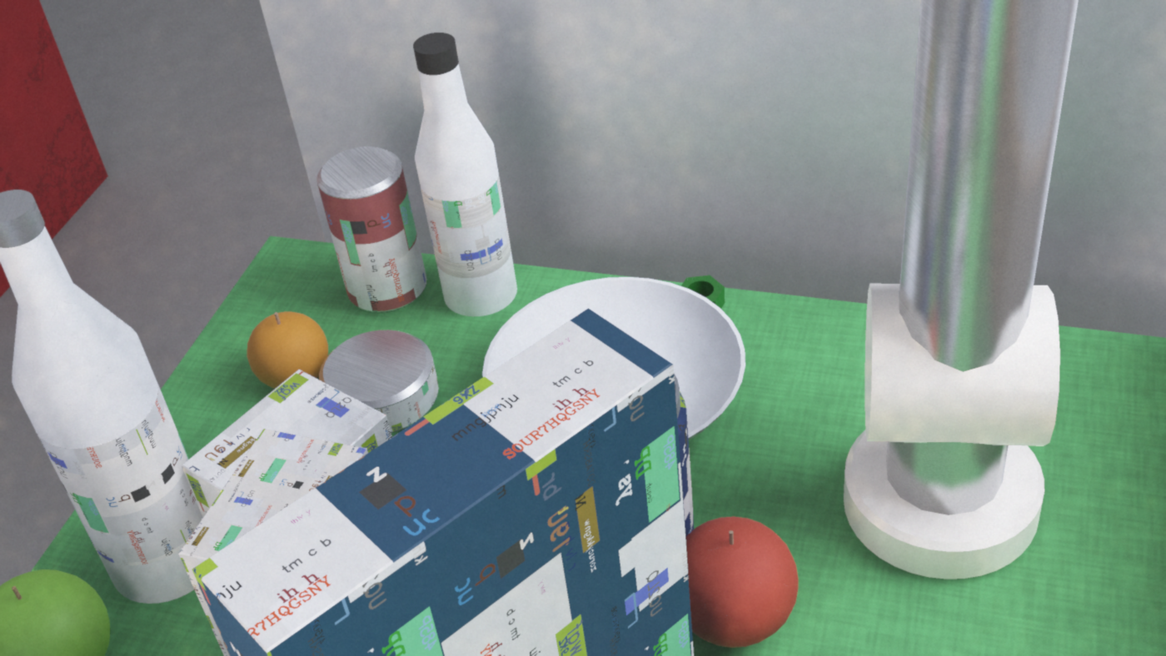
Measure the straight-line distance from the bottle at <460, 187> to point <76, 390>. 33.5 centimetres or so.
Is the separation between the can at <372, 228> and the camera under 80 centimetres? no
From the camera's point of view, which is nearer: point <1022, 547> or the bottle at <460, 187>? Point <1022, 547> is closer to the camera.
